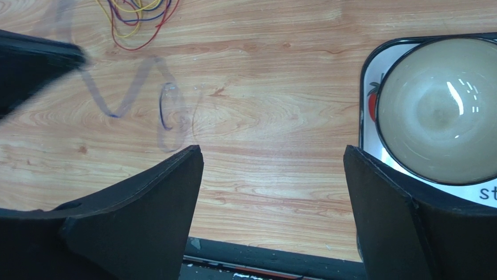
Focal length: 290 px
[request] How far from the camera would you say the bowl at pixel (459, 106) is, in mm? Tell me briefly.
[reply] It's about 285mm away.
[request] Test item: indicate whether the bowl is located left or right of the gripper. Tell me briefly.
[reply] My answer: right.
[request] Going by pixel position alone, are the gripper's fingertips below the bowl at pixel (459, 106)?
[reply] Yes.
